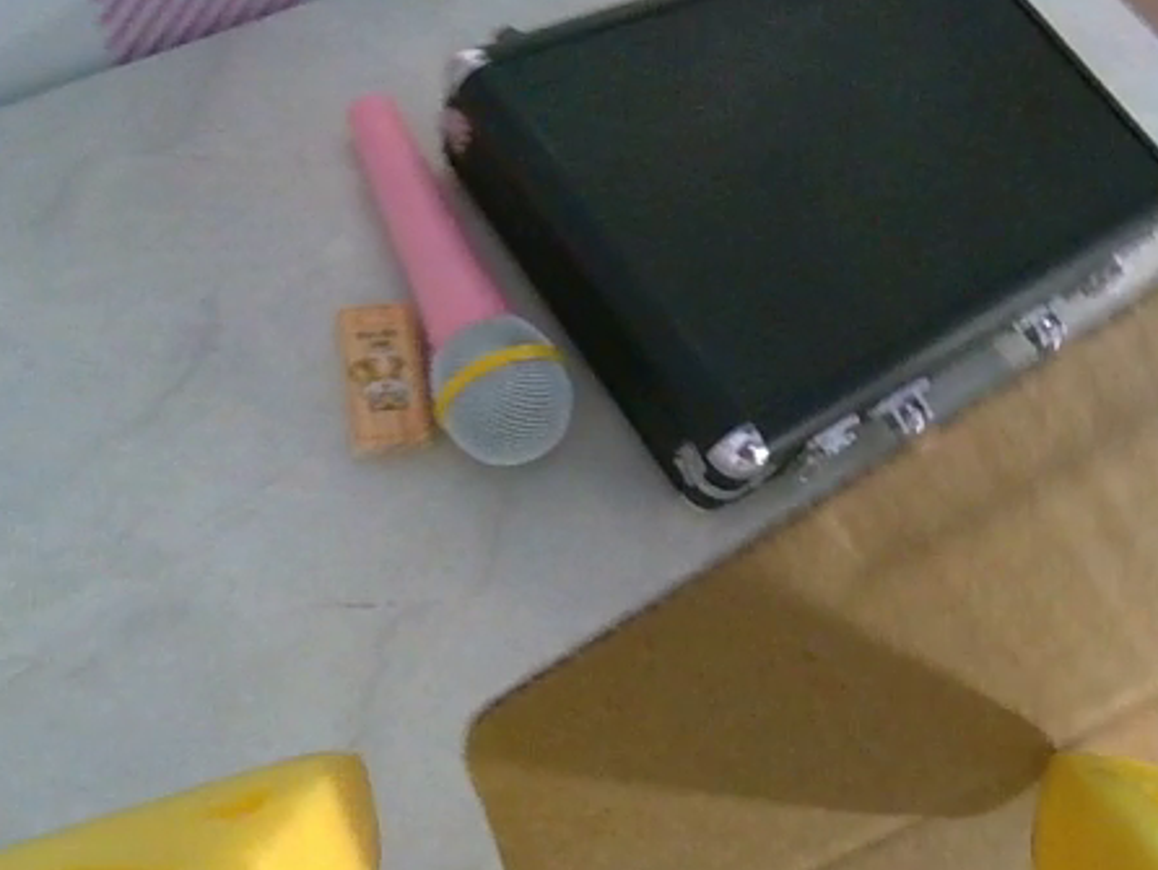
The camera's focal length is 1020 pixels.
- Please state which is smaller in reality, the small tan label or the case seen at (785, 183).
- the small tan label
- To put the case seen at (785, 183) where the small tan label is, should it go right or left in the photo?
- left
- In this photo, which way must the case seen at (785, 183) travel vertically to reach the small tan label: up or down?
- down
